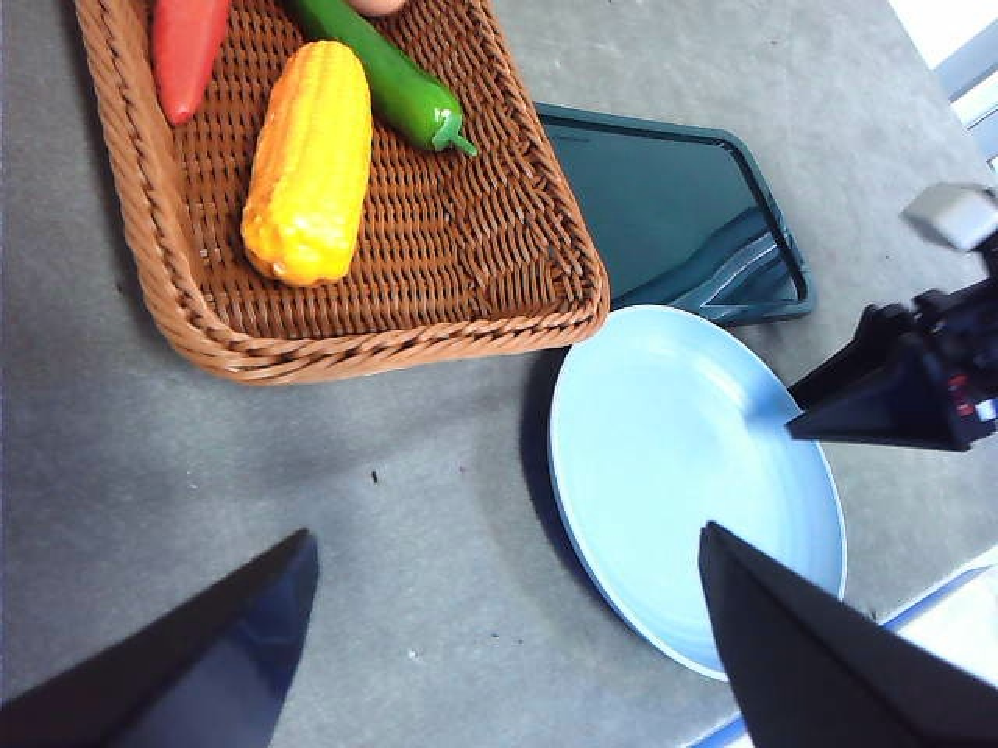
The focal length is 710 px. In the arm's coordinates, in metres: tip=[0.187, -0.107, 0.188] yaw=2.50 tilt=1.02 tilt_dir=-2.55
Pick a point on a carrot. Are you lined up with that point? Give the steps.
Carrot: pixel (184, 55)
Where the gripper would land, going straight down: (284, 695)
Offset right in the image ~ -0.094 m
Offset up in the image ~ 0.233 m
Image right, in the arm's axes = (cos(yaw), sin(yaw)) = (cos(2.50), sin(2.50)) = (-0.801, 0.598)
Image up, in the arm's axes = (-sin(yaw), cos(yaw)) = (-0.598, -0.801)
Move = offset right * image right + offset up * image up = -0.094 * (-0.801, 0.598) + 0.233 * (-0.598, -0.801) = (-0.064, -0.243) m
New position = tip + move = (0.187, -0.107) + (-0.064, -0.243) = (0.123, -0.350) m
Length of the move = sqrt((-0.064)**2 + (-0.243)**2) = 0.251 m
Lined up (within 0.02 m)? 0.251 >= 0.02, so no
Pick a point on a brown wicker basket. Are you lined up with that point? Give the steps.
Brown wicker basket: pixel (390, 335)
Where the gripper would land, going straight down: (284, 695)
Offset right in the image ~ 0.002 m
Offset up in the image ~ 0.111 m
Image right, in the arm's axes = (cos(yaw), sin(yaw)) = (cos(2.50), sin(2.50)) = (-0.801, 0.598)
Image up, in the arm's axes = (-sin(yaw), cos(yaw)) = (-0.598, -0.801)
Move = offset right * image right + offset up * image up = 0.002 * (-0.801, 0.598) + 0.111 * (-0.598, -0.801) = (-0.068, -0.088) m
New position = tip + move = (0.187, -0.107) + (-0.068, -0.088) = (0.119, -0.195) m
Length of the move = sqrt((-0.068)**2 + (-0.088)**2) = 0.111 m
Lined up (within 0.02 m)? 0.111 >= 0.02, so no
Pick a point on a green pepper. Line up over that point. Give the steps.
Green pepper: pixel (384, 70)
Where the gripper would land, going straight down: (284, 695)
Offset right in the image ~ -0.012 m, after correcting for the viewing angle (in raw pixels, the point is right of the landing spot)
Offset up in the image ~ 0.277 m
Image right, in the arm's axes = (cos(yaw), sin(yaw)) = (cos(2.50), sin(2.50)) = (-0.801, 0.598)
Image up, in the arm's axes = (-sin(yaw), cos(yaw)) = (-0.598, -0.801)
Move = offset right * image right + offset up * image up = -0.012 * (-0.801, 0.598) + 0.277 * (-0.598, -0.801) = (-0.156, -0.229) m
New position = tip + move = (0.187, -0.107) + (-0.156, -0.229) = (0.031, -0.336) m
Length of the move = sqrt((-0.156)**2 + (-0.229)**2) = 0.277 m
Lined up to begin with (within 0.02 m)? 0.277 >= 0.02, so no
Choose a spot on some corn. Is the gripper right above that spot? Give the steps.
Corn: pixel (311, 165)
Where the gripper would land, going straight down: (284, 695)
Offset right in the image ~ -0.038 m, after correcting for the viewing angle (in raw pixels, the point is right of the landing spot)
Offset up in the image ~ 0.178 m
Image right, in the arm's axes = (cos(yaw), sin(yaw)) = (cos(2.50), sin(2.50)) = (-0.801, 0.598)
Image up, in the arm's axes = (-sin(yaw), cos(yaw)) = (-0.598, -0.801)
Move = offset right * image right + offset up * image up = -0.038 * (-0.801, 0.598) + 0.178 * (-0.598, -0.801) = (-0.076, -0.165) m
New position = tip + move = (0.187, -0.107) + (-0.076, -0.165) = (0.111, -0.272) m
Length of the move = sqrt((-0.076)**2 + (-0.165)**2) = 0.182 m
Lined up (within 0.02 m)? 0.182 >= 0.02, so no
